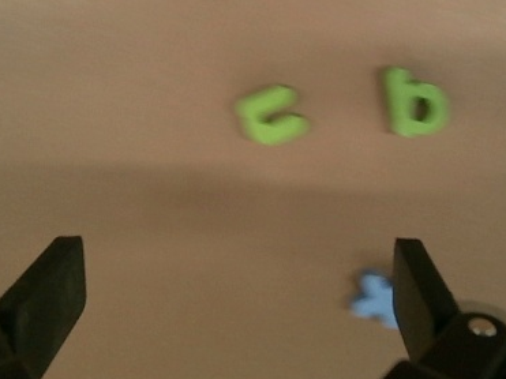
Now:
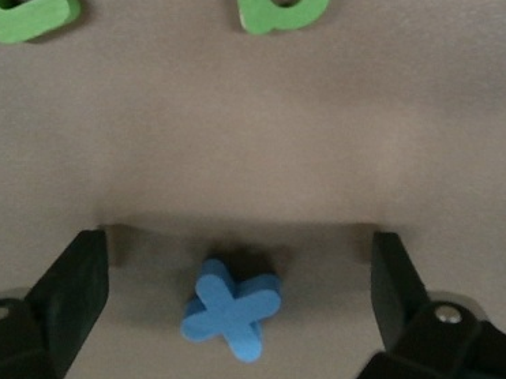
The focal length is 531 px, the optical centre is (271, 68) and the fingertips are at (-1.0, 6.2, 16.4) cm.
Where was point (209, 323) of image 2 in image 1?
[368, 306]
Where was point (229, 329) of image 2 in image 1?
[383, 310]
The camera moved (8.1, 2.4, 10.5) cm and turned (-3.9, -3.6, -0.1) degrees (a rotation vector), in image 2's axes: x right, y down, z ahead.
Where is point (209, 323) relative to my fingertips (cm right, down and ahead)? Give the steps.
Same point in image 1: (368, 306)
Lens distortion: small
Without the rotation = (368, 306) rotated by (3.9, 3.6, 0.1) degrees = (399, 267)
Disparity in x = 399 − 209 = 190 px
Pixels from centre = 399 − 271 = 128 px
Depth = (focal length × move right − pixels from centre × move ahead) / disparity = (531 × 8.1 − 128 × 10.5) / 190 = (4301.1 − 1344) / 190 = 2957.1 / 190 = 15.6 cm
Right of the camera = (x − centre x) × depth / focal length = (209 − 271) × 15.6 / 531 = -1.8 cm
Down from the camera = (y − centre y) × depth / focal length = (323 − 68) × 15.6 / 531 = 7.5 cm
From the fingertips = (right, down, depth) − fingertips = (-1.8, 7.5, 15.6) − (-1.0, 6.2, 16.4) = (-0.8, 1.3, -0.8) cm
Is that point where the fingertips would close? maybe
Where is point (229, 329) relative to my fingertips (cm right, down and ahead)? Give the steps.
Same point in image 1: (383, 310)
Lens distortion: small
Without the rotation = (383, 310) rotated by (3.9, 3.6, 0.1) degrees = (414, 271)
Disparity in x = 414 − 229 = 185 px
Pixels from centre = 414 − 271 = 143 px
Depth = (focal length × move right − pixels from centre × move ahead) / disparity = (531 × 8.1 − 143 × 10.5) / 185 = (4301.1 − 1501.5) / 185 = 2799.6 / 185 = 15.1 cm
Right of the camera = (x − centre x) × depth / focal length = (229 − 271) × 15.1 / 531 = -1.2 cm
Down from the camera = (y − centre y) × depth / focal length = (329 − 68) × 15.1 / 531 = 7.4 cm
From the fingertips = (right, down, depth) − fingertips = (-1.2, 7.4, 15.1) − (-1.0, 6.2, 16.4) = (-0.2, 1.2, -1.3) cm
Is that point where the fingertips would close? maybe
